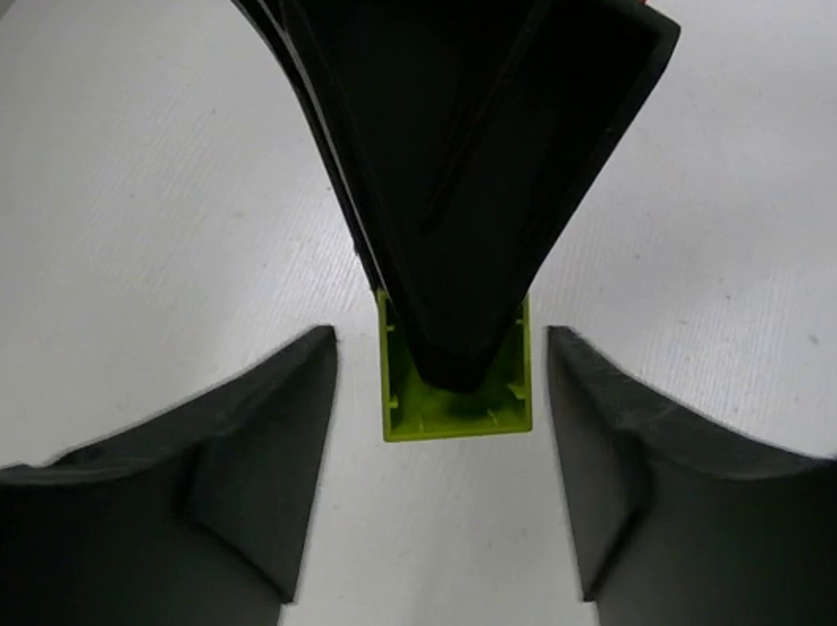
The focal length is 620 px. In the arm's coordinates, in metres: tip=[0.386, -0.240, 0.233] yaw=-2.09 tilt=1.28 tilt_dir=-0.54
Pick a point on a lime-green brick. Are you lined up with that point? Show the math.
Lime-green brick: pixel (420, 411)
Spot straight below the gripper: (437, 338)
Offset right in the picture ~ -0.004 m
Offset up in the picture ~ -0.019 m
Picture right, in the arm's axes = (cos(yaw), sin(yaw)) = (cos(-2.09), sin(-2.09)) = (-0.496, -0.868)
Picture up, in the arm's axes = (-sin(yaw), cos(yaw)) = (0.868, -0.496)
Move = offset right * picture right + offset up * picture up = -0.004 * (-0.496, -0.868) + (-0.019) * (0.868, -0.496) = (-0.015, 0.013) m
Target = tip + move = (0.386, -0.240) + (-0.015, 0.013) = (0.371, -0.227) m
Length of the move = sqrt((-0.015)**2 + 0.013**2) = 0.01985 m
Lined up (within 0.02 m)? 0.01985 < 0.02, so yes
